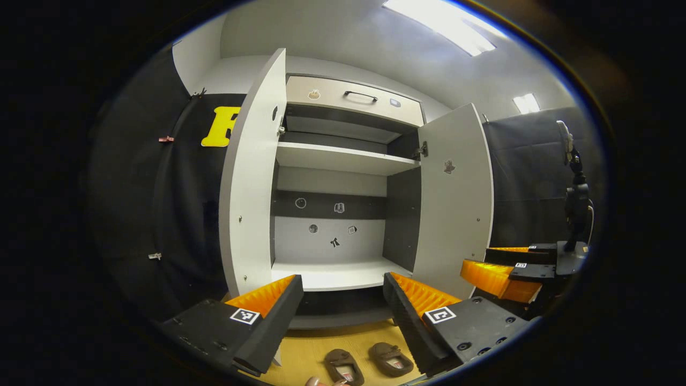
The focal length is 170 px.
How far does the camera sit from the spot at pixel [299, 149]?
A) 59.3 cm
B) 30.7 cm
-> B) 30.7 cm
which one is more distant the spot at pixel [320, 106] or the spot at pixel [210, 138]
A) the spot at pixel [210, 138]
B) the spot at pixel [320, 106]
-> A) the spot at pixel [210, 138]
How far back from the spot at pixel [259, 310] is the spot at pixel [364, 105] along the optical axis?
A) 44.6 cm
B) 26.4 cm
C) 15.7 cm
D) 75.4 cm
-> B) 26.4 cm
From the camera, how far is the spot at pixel [200, 236]?
A) 39.2 cm
B) 13.3 cm
C) 22.8 cm
D) 67.2 cm
-> D) 67.2 cm
What distance separates the spot at pixel [285, 222] from the camera?
A) 24.0 cm
B) 50.5 cm
-> B) 50.5 cm
For the log: distance between the spot at pixel [285, 222] and the spot at pixel [200, 236]?
A) 30.8 cm
B) 132.9 cm
C) 275.9 cm
D) 64.0 cm
-> D) 64.0 cm
Roughly how far is the spot at pixel [364, 105] from the spot at pixel [320, 106] in the actual scene?
A) 32.2 cm
B) 58.2 cm
C) 9.9 cm
D) 17.8 cm
-> C) 9.9 cm
